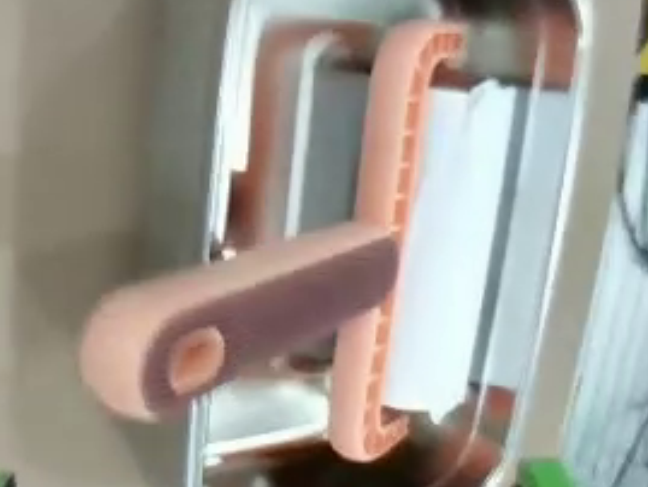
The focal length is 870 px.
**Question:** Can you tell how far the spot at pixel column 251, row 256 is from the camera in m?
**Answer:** 0.189

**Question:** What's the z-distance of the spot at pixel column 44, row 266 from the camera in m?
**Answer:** 0.233

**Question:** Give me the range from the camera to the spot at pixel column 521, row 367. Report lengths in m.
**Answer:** 0.285

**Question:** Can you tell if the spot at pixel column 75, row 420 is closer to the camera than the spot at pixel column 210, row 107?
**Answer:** nope

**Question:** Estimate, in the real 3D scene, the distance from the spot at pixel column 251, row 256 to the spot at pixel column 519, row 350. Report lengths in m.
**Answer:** 0.130

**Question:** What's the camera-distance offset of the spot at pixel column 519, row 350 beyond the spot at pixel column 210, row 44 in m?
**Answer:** 0.091

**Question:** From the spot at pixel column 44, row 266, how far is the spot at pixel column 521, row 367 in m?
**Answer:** 0.156

